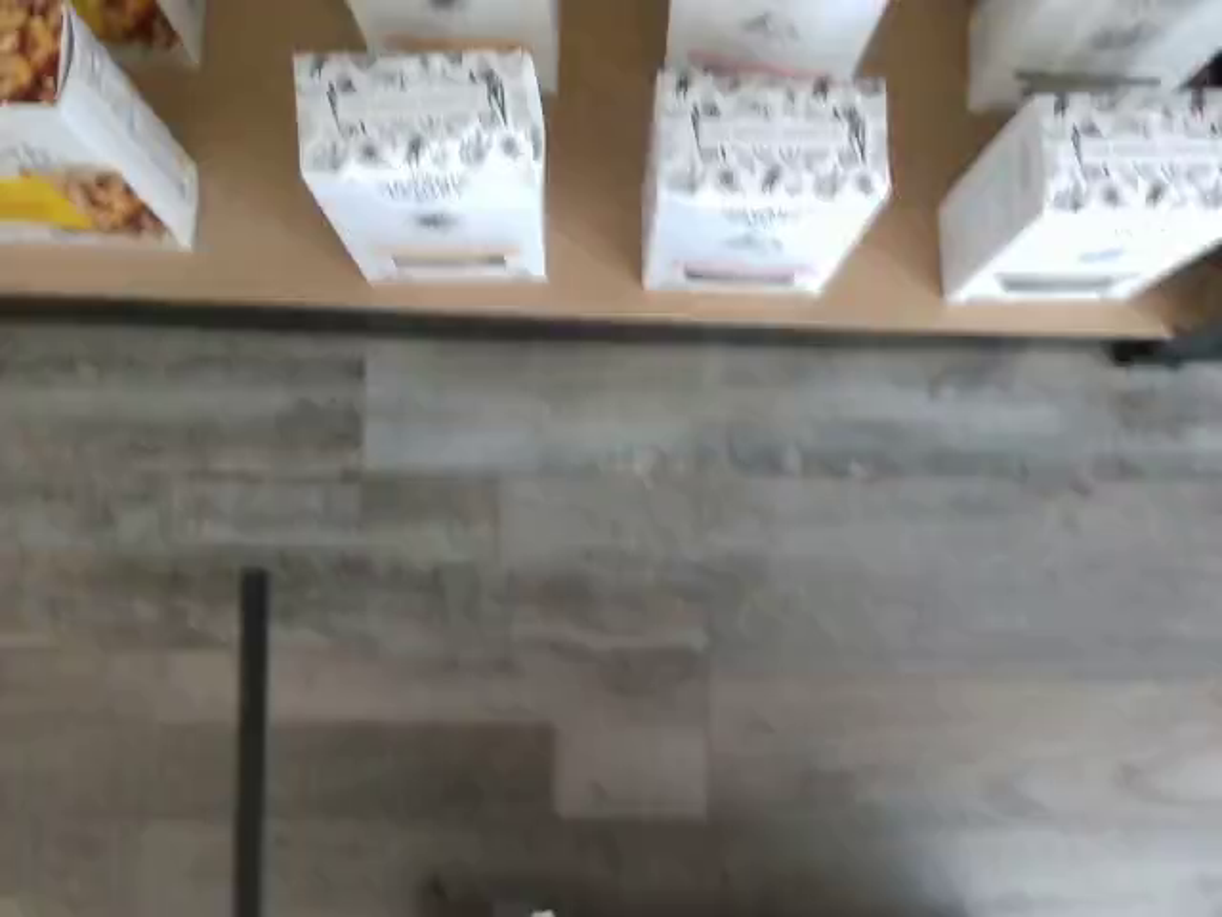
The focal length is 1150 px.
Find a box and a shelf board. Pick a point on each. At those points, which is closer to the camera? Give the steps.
Box: pixel (422, 144), depth ≈ 58.9 cm
Shelf board: pixel (270, 249), depth ≈ 76.8 cm
Compare the depths: 58.9 < 76.8
Closer: box
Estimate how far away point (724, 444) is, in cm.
83.4
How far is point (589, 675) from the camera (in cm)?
80.6
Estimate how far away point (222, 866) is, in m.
0.78
